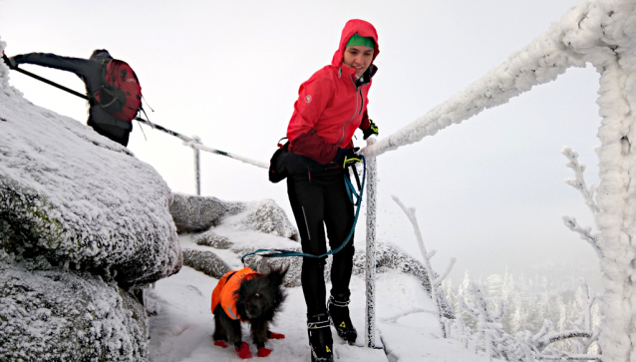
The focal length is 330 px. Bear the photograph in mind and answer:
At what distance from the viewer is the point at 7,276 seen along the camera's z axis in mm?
1227

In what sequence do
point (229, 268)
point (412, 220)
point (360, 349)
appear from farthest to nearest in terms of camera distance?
point (229, 268) → point (412, 220) → point (360, 349)

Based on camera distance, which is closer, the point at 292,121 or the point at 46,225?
the point at 46,225

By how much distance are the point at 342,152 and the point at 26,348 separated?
73.8 inches

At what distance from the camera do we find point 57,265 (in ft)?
4.64

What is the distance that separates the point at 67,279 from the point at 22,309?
9.5 inches

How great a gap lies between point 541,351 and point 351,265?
128 centimetres

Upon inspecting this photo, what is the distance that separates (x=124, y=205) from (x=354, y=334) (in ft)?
5.79

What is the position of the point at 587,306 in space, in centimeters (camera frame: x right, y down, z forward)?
(184, 85, 222)

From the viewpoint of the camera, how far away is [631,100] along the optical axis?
1.96 feet

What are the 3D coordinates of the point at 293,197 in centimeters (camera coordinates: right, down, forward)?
(-18, 13, 243)

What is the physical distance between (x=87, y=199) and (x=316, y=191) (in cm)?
135

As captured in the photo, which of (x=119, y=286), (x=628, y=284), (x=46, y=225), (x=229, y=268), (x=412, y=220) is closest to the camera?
(x=628, y=284)

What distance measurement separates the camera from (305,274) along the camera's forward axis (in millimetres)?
2271

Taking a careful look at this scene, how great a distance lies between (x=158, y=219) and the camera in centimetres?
204

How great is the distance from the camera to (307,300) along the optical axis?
2.23 meters

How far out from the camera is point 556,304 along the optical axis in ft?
19.3

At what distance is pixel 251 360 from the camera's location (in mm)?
2178

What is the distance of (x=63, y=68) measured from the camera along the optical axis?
3400 millimetres

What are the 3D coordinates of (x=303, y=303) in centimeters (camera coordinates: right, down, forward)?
(-17, 142, 379)

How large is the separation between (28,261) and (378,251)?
4.70 metres

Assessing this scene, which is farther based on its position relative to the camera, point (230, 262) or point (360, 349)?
point (230, 262)

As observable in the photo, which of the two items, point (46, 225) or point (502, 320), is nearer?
point (46, 225)
